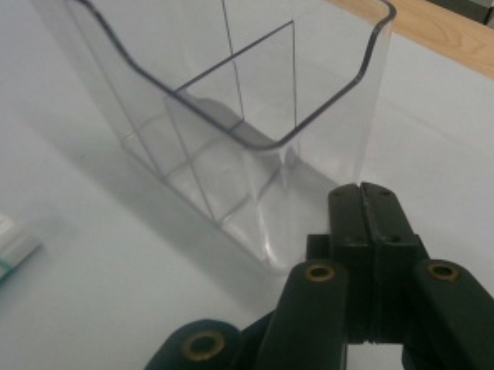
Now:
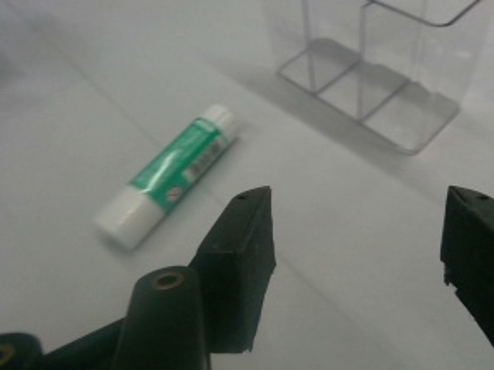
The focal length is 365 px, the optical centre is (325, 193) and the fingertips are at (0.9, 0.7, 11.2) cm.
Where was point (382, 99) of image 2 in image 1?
[243, 198]
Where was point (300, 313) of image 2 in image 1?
out of view
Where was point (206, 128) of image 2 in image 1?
out of view
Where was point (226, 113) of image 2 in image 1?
[5, 222]
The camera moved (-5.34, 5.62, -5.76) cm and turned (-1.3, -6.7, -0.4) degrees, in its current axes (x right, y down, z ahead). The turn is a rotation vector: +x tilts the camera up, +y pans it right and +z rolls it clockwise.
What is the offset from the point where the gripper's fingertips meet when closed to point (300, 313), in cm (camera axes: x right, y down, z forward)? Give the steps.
In image 1: out of view, so can't triangulate
Depth by eye ≈ 17.5 cm
Right of the camera = (x − centre x) × depth ÷ focal length = (300 − 325) × 17.5 ÷ 365 = -1.2 cm
Down from the camera = (y − centre y) × depth ÷ focal length = (313 − 193) × 17.5 ÷ 365 = 5.8 cm
From the fingertips = (right, down, depth) − fingertips = (-1.2, 5.8, 17.5) − (0.9, 0.7, 11.2) = (-2.1, 5.1, 6.3) cm
Would the fingertips close on that exact spot? no
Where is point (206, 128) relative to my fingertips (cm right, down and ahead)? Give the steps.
In image 1: out of view, so can't triangulate
Depth by eye ≈ 21.1 cm
Right of the camera = (x − centre x) × depth ÷ focal length = (206 − 325) × 21.1 ÷ 365 = -6.9 cm
Down from the camera = (y − centre y) × depth ÷ focal length = (128 − 193) × 21.1 ÷ 365 = -3.8 cm
From the fingertips = (right, down, depth) − fingertips = (-6.9, -3.8, 21.1) − (0.9, 0.7, 11.2) = (-7.8, -4.5, 9.9) cm
Would the fingertips close on that exact spot? no
